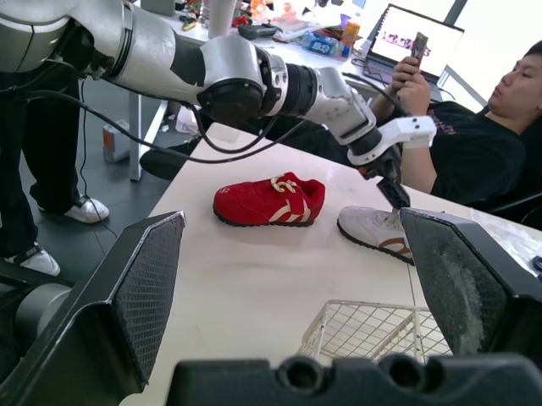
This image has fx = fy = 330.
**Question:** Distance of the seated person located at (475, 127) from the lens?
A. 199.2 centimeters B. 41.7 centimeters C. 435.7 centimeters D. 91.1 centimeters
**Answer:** D.

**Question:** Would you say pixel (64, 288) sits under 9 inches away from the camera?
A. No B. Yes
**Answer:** A.

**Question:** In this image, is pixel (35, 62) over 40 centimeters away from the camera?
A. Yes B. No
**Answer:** B.

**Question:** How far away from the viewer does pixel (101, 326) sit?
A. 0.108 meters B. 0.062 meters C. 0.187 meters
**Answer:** B.

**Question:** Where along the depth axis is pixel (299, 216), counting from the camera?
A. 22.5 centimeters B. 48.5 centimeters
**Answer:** B.

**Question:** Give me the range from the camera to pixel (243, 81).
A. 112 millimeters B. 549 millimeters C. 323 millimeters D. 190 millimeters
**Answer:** C.

